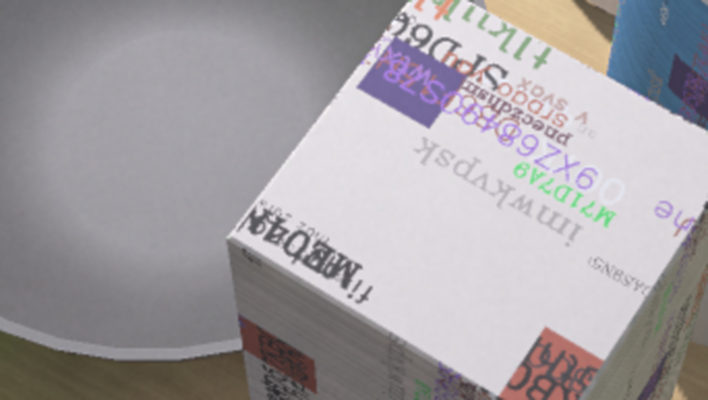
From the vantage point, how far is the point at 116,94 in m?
0.624

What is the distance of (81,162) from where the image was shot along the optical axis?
0.614 m

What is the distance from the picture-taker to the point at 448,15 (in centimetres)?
42.0

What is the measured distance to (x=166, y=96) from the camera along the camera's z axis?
0.624 m

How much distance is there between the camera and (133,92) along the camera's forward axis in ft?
2.049

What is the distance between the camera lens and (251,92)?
2.047 feet

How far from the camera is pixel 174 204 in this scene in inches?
23.92

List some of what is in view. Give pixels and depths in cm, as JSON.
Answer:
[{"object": "bowl", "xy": [121, 59], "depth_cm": 63.0}, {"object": "box", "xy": [470, 316], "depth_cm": 39.1}]
